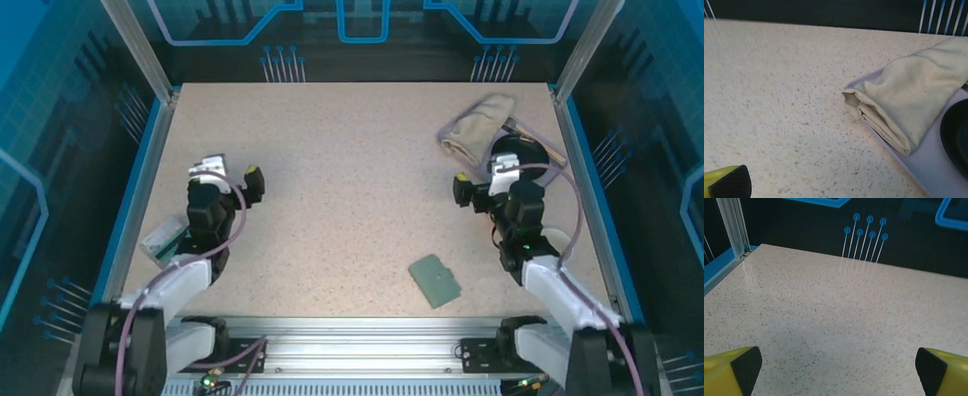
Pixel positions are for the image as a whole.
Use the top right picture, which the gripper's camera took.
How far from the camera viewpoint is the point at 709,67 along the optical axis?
1.475 feet

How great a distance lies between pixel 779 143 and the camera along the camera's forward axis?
0.31 m

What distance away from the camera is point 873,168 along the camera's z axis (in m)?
0.28

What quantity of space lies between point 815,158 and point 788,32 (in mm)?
332

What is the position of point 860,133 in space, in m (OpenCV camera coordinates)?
(0.034, 0.047, 0.314)

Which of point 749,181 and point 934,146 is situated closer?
point 749,181

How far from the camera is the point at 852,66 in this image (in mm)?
419

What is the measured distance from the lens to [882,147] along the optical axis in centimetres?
29.5

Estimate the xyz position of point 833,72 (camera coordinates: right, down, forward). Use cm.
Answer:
(-0.4, -4.8, 41.3)

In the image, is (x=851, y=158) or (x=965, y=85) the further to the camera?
(x=965, y=85)

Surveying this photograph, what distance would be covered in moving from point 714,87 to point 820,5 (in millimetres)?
270

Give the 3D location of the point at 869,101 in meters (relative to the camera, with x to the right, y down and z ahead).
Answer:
(0.042, 0.003, 0.290)

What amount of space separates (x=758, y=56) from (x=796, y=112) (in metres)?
0.18

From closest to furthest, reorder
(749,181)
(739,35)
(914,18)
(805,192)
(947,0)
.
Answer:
(749,181) → (805,192) → (947,0) → (914,18) → (739,35)

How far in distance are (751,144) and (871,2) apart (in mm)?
356

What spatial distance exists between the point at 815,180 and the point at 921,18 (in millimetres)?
387

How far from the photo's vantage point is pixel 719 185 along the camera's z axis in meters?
0.08

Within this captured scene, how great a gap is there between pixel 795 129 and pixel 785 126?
1.5cm

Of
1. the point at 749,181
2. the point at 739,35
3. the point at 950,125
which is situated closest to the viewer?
the point at 749,181

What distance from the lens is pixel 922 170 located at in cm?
26.2

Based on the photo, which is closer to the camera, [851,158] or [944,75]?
[851,158]

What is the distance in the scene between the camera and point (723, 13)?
1.902ft

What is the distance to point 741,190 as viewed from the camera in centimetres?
9.2
